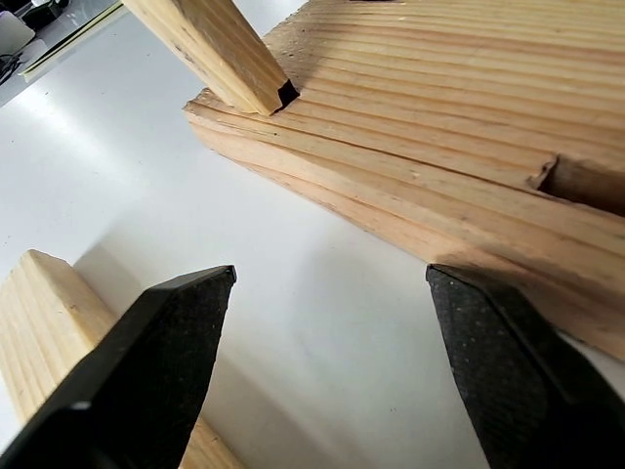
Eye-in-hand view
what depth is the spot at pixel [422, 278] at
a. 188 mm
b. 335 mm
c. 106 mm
c
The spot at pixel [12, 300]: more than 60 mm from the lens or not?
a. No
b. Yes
b
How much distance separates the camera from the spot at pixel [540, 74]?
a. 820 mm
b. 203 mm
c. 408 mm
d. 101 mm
d
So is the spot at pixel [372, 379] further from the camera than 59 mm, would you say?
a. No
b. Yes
b
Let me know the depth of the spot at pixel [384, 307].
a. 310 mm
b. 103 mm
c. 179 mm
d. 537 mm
b
